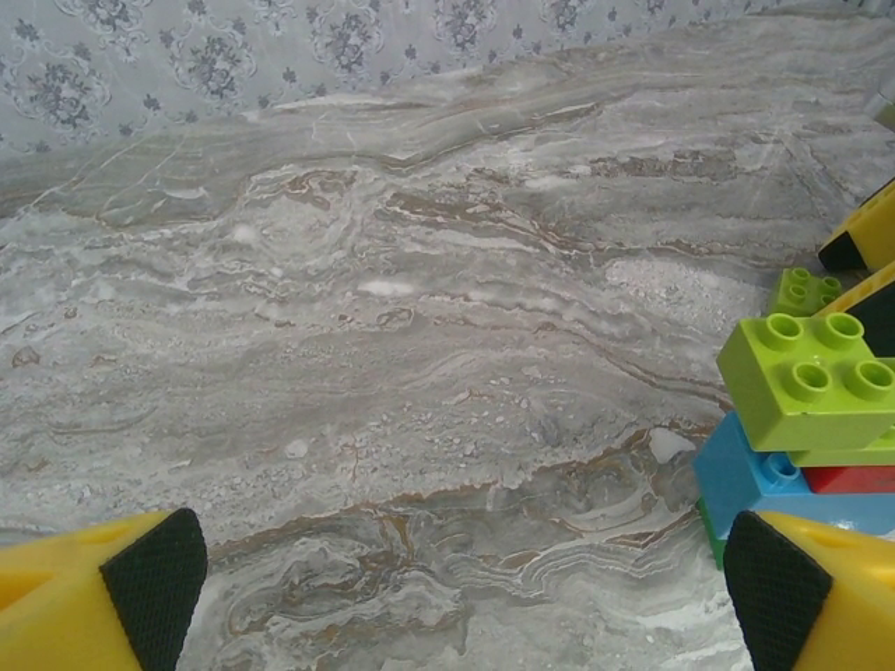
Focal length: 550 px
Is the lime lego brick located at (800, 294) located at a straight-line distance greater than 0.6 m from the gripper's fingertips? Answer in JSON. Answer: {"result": false}
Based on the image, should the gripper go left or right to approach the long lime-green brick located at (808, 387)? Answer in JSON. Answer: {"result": "right"}
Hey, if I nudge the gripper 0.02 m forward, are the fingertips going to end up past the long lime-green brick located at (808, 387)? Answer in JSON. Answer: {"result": false}
